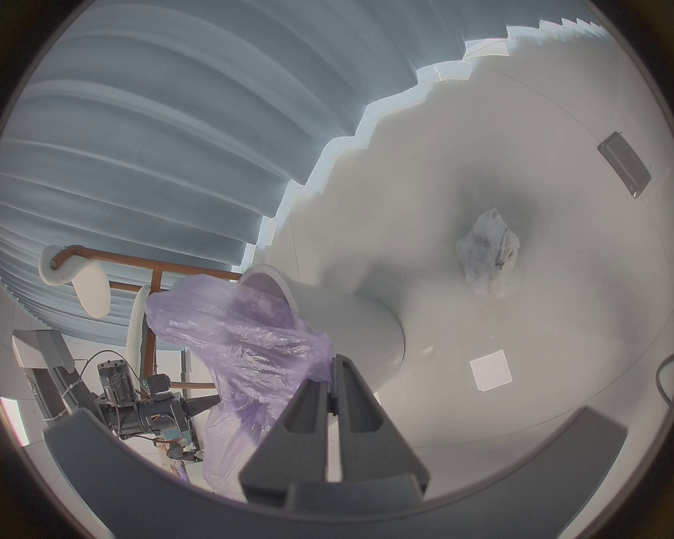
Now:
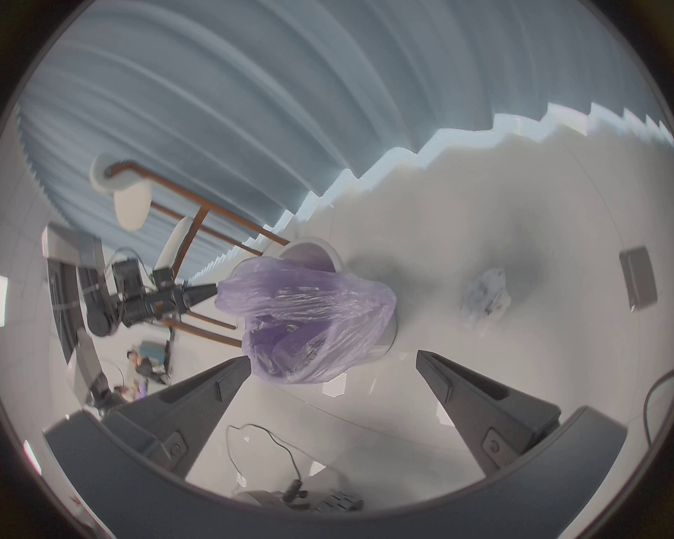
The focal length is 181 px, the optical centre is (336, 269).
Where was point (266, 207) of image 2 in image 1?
[226, 248]
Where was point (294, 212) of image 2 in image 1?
[254, 242]
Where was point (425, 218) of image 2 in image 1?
[386, 195]
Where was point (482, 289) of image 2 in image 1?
[481, 242]
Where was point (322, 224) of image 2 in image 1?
[285, 244]
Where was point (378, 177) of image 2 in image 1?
[324, 175]
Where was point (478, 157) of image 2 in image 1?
[416, 114]
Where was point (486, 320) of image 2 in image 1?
[501, 275]
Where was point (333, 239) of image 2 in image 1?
[300, 255]
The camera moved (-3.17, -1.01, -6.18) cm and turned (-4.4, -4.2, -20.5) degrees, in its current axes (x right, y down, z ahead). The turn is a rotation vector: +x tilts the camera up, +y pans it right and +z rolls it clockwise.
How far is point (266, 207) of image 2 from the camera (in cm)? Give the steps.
Match in image 1: (226, 248)
Lens distortion: too large to triangulate
Estimated depth ≈ 85.6 cm
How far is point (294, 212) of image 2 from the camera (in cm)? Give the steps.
Match in image 1: (254, 242)
Lens distortion: small
With the camera's turn undone = (254, 242) rotated by (4.4, 4.2, 20.5) degrees = (285, 204)
Shift in x = 285 - 294 = -9 px, too small to triangulate
Estimated depth ≈ 80.7 cm
